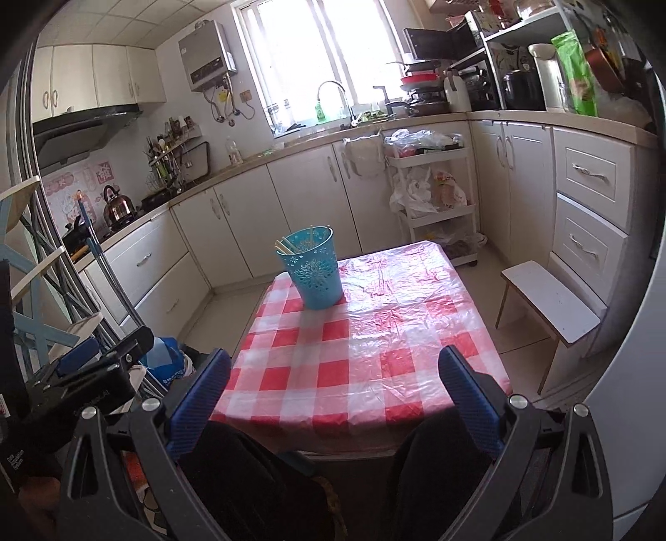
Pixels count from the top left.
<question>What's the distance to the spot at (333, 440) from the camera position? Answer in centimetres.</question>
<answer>The camera sees the spot at (333, 440) at a depth of 34.8cm.</answer>
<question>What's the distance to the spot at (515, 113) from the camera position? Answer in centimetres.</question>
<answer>The camera sees the spot at (515, 113) at a depth of 61.4cm.</answer>
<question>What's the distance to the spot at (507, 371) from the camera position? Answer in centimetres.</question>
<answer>The camera sees the spot at (507, 371) at a depth of 69.4cm.</answer>
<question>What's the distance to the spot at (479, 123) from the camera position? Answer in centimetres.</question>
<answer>The camera sees the spot at (479, 123) at a depth of 91.9cm.</answer>
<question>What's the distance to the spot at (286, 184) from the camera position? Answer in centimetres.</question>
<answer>The camera sees the spot at (286, 184) at a depth of 133.0cm.</answer>
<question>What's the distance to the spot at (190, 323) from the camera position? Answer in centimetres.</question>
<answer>The camera sees the spot at (190, 323) at a depth of 145.8cm.</answer>
